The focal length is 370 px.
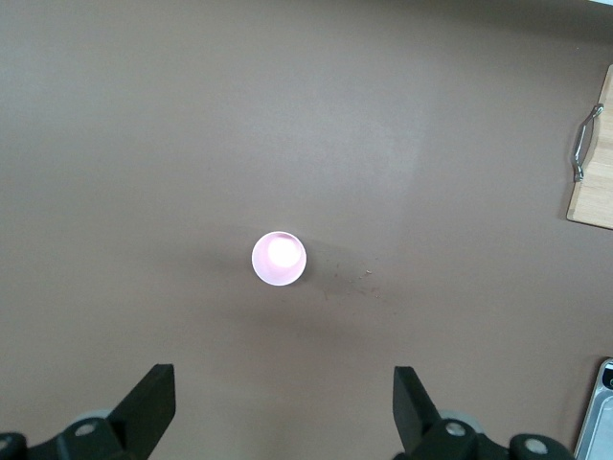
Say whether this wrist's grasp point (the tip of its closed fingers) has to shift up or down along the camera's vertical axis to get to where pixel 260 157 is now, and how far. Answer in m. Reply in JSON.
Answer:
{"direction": "up", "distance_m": 0.183}

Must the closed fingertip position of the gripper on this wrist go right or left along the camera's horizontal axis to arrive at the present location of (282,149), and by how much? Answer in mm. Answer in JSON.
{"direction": "left", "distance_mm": 33}

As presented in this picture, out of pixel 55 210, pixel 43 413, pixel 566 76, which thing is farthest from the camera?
pixel 43 413

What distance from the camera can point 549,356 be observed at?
1.993 ft

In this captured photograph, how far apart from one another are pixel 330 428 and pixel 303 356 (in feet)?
0.453

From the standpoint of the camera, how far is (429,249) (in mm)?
594

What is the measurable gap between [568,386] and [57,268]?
0.872 m

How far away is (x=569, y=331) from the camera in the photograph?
23.69 inches

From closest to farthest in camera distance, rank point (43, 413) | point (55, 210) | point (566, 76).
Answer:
point (566, 76)
point (55, 210)
point (43, 413)

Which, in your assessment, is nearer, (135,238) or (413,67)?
(413,67)

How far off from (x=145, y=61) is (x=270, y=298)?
16.59 inches

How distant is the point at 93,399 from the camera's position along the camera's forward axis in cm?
63.8

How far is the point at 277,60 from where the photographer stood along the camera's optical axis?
56.8 centimetres

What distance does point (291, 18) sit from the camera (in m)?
0.561

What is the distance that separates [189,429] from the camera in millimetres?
638

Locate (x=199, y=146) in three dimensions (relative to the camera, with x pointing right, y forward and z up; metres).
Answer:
(-0.173, 0.585, 0.139)

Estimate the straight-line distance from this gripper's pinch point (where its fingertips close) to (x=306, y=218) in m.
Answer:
0.438

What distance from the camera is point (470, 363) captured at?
2.008ft

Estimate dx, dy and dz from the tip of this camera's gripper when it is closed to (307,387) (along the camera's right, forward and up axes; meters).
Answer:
(0.008, 0.459, -0.196)

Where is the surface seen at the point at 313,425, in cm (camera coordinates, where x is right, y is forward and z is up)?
(0.7, 63.1, -32.7)

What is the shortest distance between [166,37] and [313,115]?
25.7 cm

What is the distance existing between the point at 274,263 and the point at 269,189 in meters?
0.117

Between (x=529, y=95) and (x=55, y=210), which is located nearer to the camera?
(x=529, y=95)

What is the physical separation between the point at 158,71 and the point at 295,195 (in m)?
0.287

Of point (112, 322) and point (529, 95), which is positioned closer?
point (529, 95)

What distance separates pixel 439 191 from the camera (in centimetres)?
58.4

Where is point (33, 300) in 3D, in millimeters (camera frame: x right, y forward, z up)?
(-466, 620, -112)
